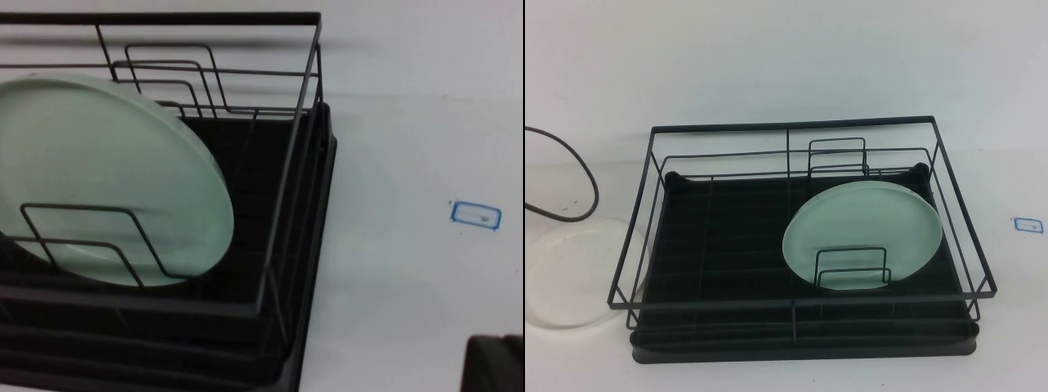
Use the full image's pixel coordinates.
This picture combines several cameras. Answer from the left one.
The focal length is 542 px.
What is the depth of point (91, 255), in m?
0.406
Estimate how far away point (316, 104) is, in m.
0.468
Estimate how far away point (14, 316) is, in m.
0.372
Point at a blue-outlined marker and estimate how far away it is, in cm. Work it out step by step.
Pixel: (475, 214)
Endpoints: (453, 210), (500, 220)
Size in the image = √((500 − 453)² + (220 − 210)²) = 48 px
Actual size ≈ 3.9 cm
Depth = focal length × actual size ÷ size in the image = 542 × 3.9 ÷ 48 = 44.0 cm
